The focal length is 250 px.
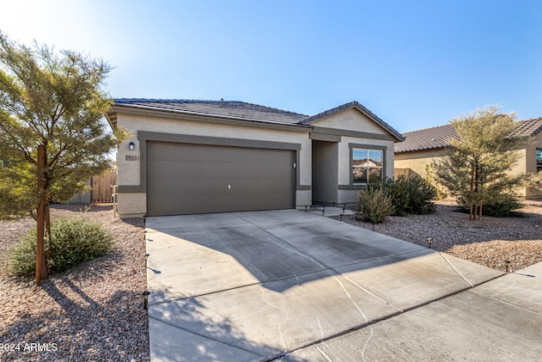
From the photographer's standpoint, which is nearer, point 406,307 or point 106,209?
point 406,307

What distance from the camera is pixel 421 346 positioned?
7.65 feet

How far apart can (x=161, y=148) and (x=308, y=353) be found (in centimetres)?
785

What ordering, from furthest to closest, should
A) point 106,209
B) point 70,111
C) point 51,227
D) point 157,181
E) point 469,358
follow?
point 106,209 → point 157,181 → point 51,227 → point 70,111 → point 469,358

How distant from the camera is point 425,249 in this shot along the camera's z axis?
539cm

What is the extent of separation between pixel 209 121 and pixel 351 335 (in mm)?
7882

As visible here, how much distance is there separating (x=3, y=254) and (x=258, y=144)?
7291 millimetres

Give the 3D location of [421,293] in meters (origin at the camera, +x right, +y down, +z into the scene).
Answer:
(2.05, 1.54, 3.42)

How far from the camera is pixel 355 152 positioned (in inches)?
454

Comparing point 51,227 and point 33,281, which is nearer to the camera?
point 33,281

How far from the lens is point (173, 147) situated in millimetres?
8546

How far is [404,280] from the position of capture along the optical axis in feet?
12.6

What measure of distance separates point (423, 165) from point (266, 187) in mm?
13371

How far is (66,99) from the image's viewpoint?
3454 mm

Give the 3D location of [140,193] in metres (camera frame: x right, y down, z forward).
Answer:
(-4.19, 0.38, 8.01)

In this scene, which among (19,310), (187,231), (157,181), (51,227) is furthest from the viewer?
(157,181)

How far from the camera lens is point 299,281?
366 cm

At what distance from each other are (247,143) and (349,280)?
6.74m

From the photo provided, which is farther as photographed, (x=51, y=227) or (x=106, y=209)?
(x=106, y=209)

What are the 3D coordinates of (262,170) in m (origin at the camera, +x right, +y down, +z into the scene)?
(-0.34, -0.41, 9.87)

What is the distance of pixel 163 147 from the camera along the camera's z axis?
8.45 m

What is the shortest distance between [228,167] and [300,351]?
7538 millimetres

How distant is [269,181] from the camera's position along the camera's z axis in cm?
998
